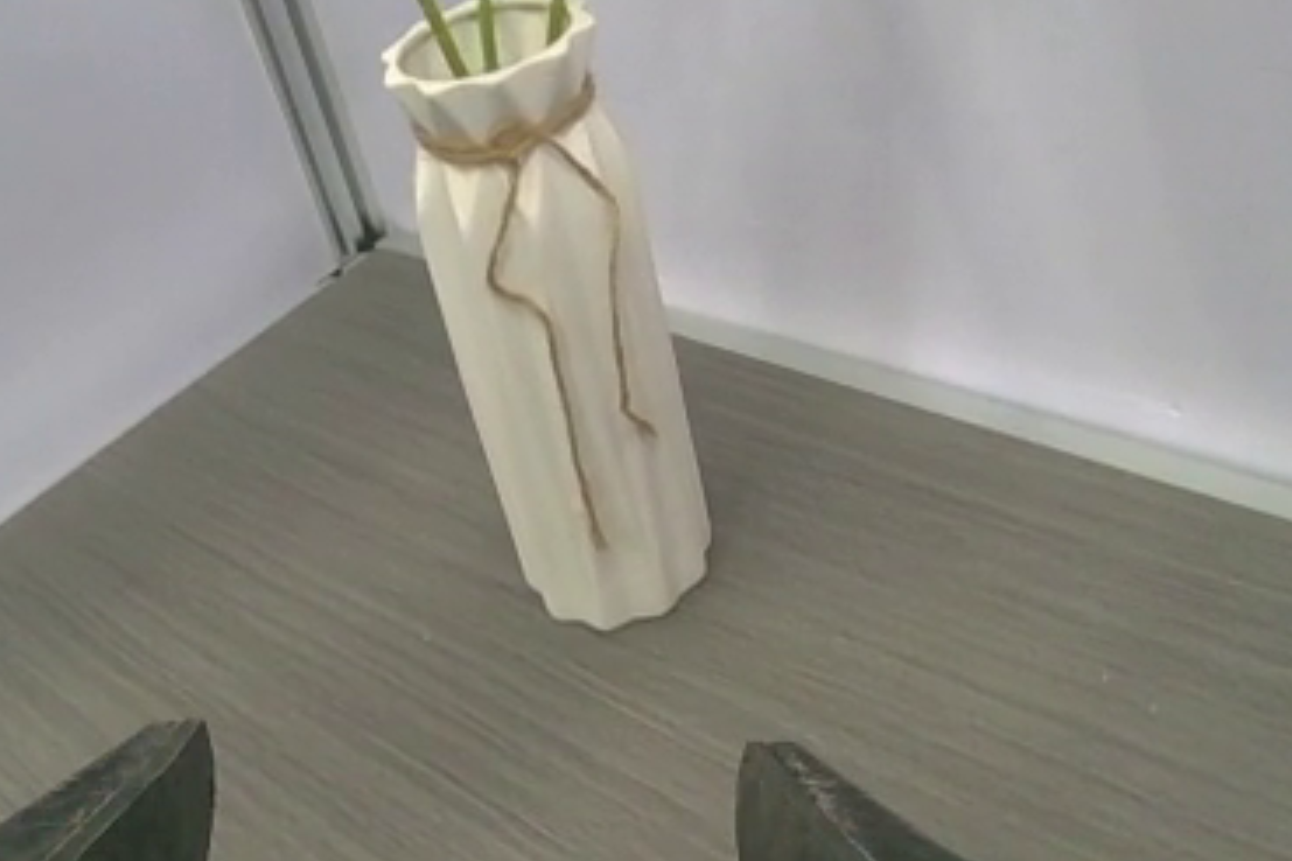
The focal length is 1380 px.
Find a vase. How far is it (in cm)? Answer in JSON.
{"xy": [530, 208], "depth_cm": 44.3}
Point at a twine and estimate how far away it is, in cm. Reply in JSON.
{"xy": [512, 141], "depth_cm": 43.3}
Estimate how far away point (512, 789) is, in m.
0.527
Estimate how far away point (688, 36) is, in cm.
63.1
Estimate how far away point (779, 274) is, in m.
0.688
